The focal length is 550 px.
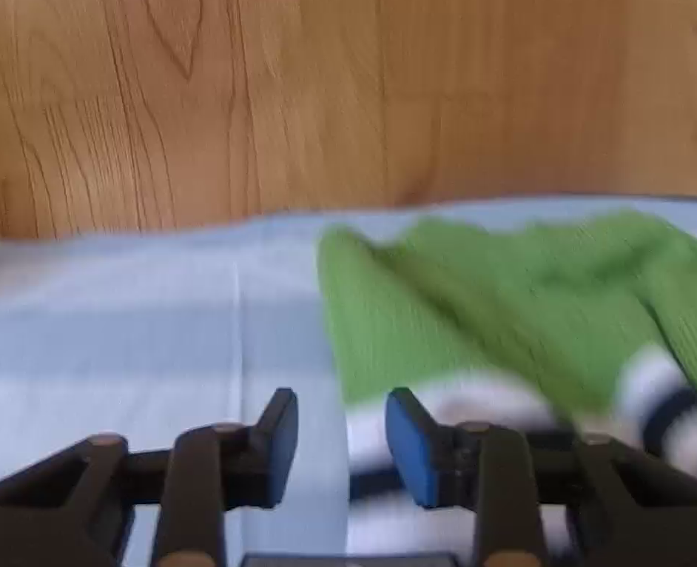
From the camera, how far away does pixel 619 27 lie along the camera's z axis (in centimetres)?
32.8

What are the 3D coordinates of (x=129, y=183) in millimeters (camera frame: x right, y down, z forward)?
(-168, -76, 393)

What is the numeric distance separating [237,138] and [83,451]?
0.326 m

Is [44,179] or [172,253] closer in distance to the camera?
[172,253]

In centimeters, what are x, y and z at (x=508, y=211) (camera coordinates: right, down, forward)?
(10.5, -4.7, 34.9)

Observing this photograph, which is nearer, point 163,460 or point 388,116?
point 163,460

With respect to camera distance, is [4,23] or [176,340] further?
[4,23]

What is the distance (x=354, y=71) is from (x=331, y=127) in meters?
0.044

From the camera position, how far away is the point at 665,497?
0.072m

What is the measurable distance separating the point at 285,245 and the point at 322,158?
0.106 m

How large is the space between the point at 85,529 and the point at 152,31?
0.358m

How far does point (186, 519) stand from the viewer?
0.225ft

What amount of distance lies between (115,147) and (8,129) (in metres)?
0.100

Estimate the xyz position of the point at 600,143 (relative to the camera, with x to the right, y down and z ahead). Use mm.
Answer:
(190, -105, 375)

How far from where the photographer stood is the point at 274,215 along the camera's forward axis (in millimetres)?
337

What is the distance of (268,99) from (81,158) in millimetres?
156

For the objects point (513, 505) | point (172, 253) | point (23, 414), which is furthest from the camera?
point (172, 253)

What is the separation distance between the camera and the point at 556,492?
0.085m

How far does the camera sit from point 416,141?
15.03 inches

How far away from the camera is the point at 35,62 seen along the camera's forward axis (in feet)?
1.118

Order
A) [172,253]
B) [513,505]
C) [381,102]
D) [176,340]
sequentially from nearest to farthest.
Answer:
[513,505] → [176,340] → [172,253] → [381,102]

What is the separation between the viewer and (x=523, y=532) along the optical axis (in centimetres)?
6.6

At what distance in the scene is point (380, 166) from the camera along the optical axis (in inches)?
15.37
